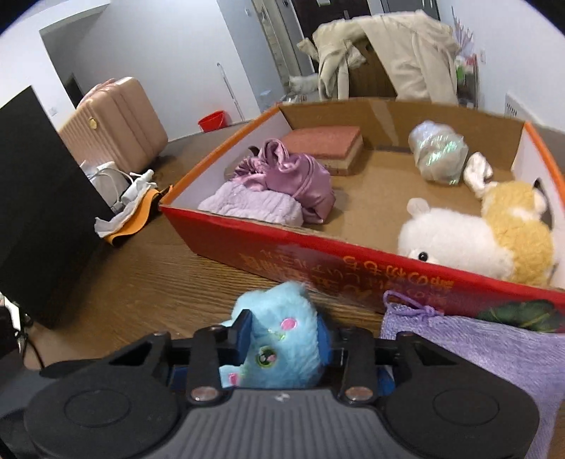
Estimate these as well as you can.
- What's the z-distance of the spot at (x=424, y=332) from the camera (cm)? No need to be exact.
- about 12 cm
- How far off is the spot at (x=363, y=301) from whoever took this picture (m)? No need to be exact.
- about 0.17 m
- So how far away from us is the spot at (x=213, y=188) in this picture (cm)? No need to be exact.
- about 27 cm
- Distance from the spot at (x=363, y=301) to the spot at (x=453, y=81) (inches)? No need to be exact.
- about 36 in
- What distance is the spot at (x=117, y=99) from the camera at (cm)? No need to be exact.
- about 40 cm
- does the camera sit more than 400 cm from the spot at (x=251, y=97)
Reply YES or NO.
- NO
